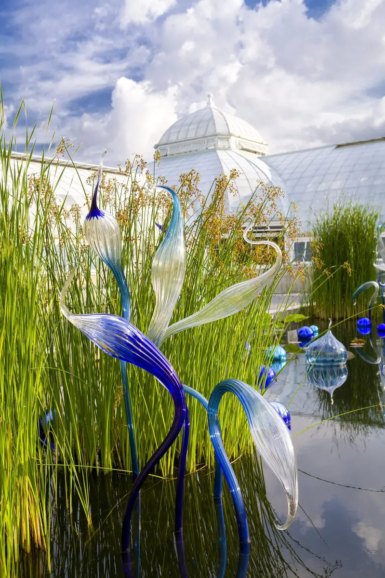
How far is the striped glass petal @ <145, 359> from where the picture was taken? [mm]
3939 millimetres.
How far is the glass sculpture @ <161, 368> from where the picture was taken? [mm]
3986 millimetres.
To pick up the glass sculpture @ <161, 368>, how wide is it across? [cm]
102.8 centimetres.
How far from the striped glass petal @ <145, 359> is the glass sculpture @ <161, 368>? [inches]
4.0 inches.
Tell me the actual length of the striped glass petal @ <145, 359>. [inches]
51.2 inches.
